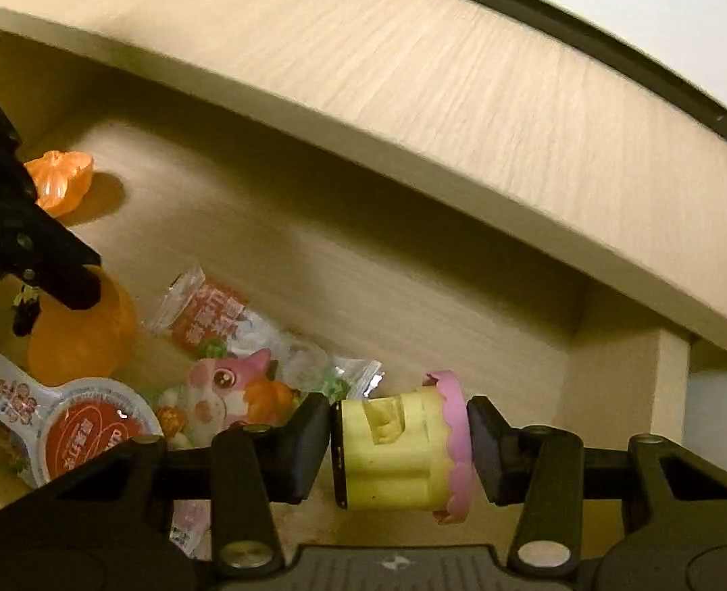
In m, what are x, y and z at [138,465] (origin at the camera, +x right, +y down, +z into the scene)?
(-0.040, 0.030, 0.079)

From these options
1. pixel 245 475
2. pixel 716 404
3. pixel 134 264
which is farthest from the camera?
pixel 134 264

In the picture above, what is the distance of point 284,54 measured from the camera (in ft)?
0.649

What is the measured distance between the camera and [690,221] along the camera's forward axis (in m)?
0.188

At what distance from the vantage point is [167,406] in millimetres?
198

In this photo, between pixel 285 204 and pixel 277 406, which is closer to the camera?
pixel 277 406

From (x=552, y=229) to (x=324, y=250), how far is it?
14.2 cm

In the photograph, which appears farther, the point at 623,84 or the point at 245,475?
the point at 623,84

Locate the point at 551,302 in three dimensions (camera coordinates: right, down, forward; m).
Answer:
(0.115, 0.005, 0.295)

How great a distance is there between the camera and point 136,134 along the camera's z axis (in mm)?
305

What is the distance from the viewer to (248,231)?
0.283 meters

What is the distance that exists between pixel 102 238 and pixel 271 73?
0.144m

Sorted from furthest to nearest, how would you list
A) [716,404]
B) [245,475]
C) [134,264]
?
[134,264] > [716,404] > [245,475]

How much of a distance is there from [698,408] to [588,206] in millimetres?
103

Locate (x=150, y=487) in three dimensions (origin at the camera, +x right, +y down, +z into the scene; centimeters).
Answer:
(-3.5, 3.1, 7.3)

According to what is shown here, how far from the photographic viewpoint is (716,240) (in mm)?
185

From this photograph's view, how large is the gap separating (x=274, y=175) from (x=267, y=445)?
23.6cm

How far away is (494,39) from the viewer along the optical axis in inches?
9.08

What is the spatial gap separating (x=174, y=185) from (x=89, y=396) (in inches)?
6.36

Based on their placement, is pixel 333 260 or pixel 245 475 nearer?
pixel 245 475

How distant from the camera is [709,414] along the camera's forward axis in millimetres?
173

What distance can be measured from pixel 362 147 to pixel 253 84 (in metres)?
0.052

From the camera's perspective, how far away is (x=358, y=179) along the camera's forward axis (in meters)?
0.316
